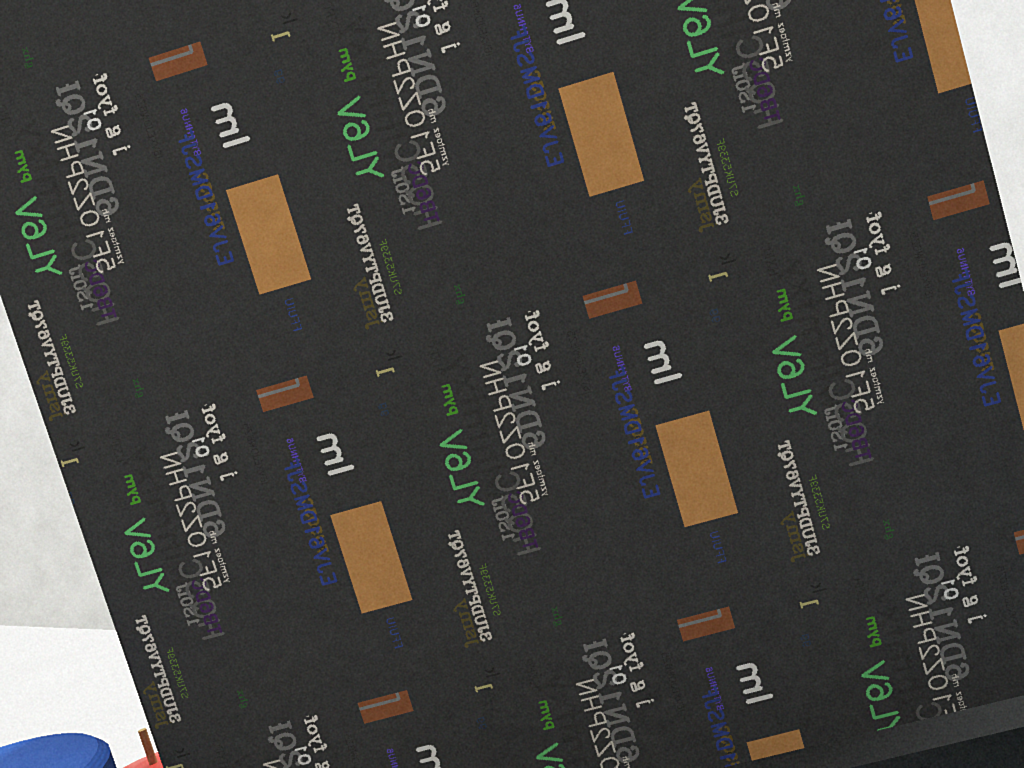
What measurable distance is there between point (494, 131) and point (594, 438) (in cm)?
6.3

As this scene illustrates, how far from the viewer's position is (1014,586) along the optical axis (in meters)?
0.299

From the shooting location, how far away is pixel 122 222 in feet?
0.987

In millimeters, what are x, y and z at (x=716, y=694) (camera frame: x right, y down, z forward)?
(42, 63, 307)

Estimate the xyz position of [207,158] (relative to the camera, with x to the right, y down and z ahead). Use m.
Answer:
(-0.060, -0.044, 0.297)

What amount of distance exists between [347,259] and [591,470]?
2.52 inches

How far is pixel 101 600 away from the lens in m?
3.205

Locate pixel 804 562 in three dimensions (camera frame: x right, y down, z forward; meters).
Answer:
(0.058, 0.036, 0.301)

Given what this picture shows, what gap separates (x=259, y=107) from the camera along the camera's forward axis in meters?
0.295

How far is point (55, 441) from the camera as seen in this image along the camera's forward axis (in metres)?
0.309

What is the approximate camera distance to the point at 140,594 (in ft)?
1.027

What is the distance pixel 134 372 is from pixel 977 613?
176mm

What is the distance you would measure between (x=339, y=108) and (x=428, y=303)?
0.137ft

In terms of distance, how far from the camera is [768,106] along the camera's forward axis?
0.943 feet

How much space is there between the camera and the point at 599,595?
0.306 m

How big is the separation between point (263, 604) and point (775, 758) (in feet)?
0.459

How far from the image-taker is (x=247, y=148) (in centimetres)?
29.6
